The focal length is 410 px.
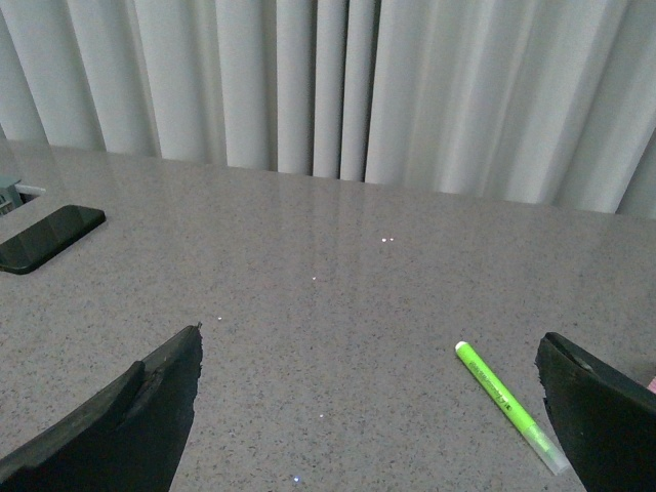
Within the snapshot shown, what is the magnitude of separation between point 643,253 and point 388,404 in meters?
0.466

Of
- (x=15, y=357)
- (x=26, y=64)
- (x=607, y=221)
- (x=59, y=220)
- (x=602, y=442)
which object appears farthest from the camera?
(x=26, y=64)

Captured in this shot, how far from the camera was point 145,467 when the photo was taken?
78 millimetres

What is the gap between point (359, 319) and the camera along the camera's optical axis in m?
0.437

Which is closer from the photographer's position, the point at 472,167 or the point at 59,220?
the point at 59,220

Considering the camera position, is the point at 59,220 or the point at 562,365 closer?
the point at 562,365

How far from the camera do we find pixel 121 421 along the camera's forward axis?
7.0cm

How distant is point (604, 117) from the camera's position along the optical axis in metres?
0.634

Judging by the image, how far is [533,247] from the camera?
22.58 inches

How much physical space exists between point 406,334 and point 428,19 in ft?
1.548

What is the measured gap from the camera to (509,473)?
0.302m

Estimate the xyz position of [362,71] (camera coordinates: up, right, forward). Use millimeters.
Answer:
(283, 54, 638)

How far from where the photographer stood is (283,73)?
0.659m

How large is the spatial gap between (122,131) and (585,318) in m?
0.832

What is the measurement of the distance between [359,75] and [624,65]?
0.387m

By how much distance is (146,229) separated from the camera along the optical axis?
58.4cm

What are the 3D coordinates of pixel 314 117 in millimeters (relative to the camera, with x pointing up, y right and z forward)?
(235, -24, 714)

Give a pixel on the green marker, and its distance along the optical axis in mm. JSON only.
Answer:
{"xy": [507, 404], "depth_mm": 344}

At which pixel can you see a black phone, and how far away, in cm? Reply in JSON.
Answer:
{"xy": [46, 237], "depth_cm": 54.0}
